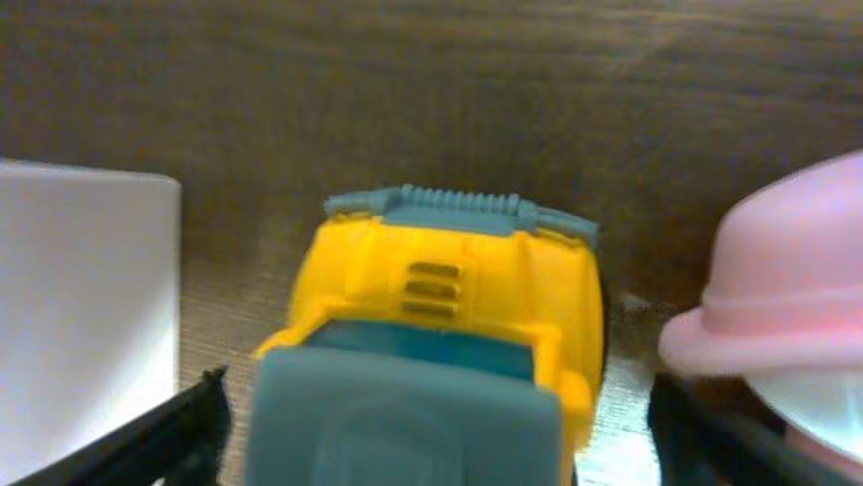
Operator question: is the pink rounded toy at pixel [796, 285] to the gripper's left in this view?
No.
